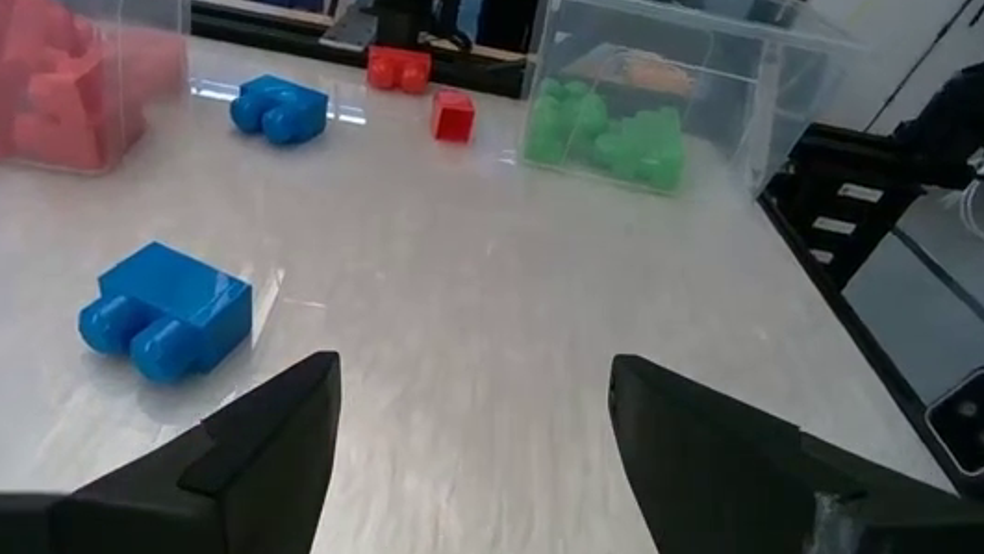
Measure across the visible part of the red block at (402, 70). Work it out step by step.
True size: about 6.2 cm
Endpoints: (369, 66), (429, 74)
Size in pixels = sqrt((429 - 369)^2 + (74 - 66)^2) = 61 px
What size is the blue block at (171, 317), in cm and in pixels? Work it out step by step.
True size: about 7.2 cm
Endpoints: (98, 278), (232, 350)
Size in pixels = sqrt((232 - 98)^2 + (350 - 278)^2) = 152 px
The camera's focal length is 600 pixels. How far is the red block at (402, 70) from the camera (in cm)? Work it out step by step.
Distance = focal length * true size / size in pixels = 600 * 6.2 / 61 = 61.0 cm
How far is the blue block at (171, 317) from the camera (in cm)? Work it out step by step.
Distance = focal length * true size / size in pixels = 600 * 7.2 / 152 = 28.4 cm
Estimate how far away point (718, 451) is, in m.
0.072
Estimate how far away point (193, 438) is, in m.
0.072
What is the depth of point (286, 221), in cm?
40.7
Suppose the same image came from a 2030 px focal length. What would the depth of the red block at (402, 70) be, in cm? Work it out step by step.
Distance = focal length * true size / size in pixels = 2030 * 6.2 / 61 = 206.3 cm
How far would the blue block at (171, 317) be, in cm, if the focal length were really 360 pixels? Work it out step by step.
Distance = focal length * true size / size in pixels = 360 * 7.2 / 152 = 17.1 cm
